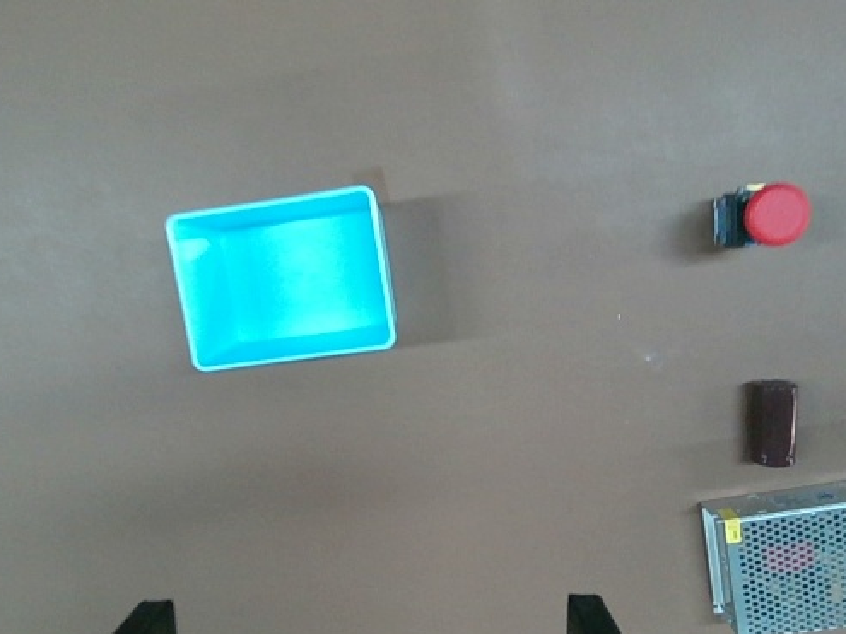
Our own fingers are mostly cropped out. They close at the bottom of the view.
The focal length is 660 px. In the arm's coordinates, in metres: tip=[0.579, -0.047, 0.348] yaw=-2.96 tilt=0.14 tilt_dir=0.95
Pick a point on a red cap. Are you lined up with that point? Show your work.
Red cap: pixel (778, 211)
Where the gripper would land: (449, 357)
Gap right in the image ≈ 0.212 m
Gap up in the image ≈ 0.106 m
Image right, in the arm's axes = (cos(yaw), sin(yaw)) = (cos(-2.96), sin(-2.96)) = (-0.984, -0.181)
Image up, in the arm's axes = (-sin(yaw), cos(yaw)) = (0.181, -0.984)
Move = gap right * image right + gap up * image up = 0.212 * (-0.984, -0.181) + 0.106 * (0.181, -0.984) = (-0.189, -0.143) m
Goal = tip + move = (0.579, -0.047) + (-0.189, -0.143) = (0.390, -0.190) m
Distance to move = sqrt((-0.189)^2 + (-0.143)^2) = 0.237 m
Lined up (within 0.02 m)? 0.237 >= 0.02, so no
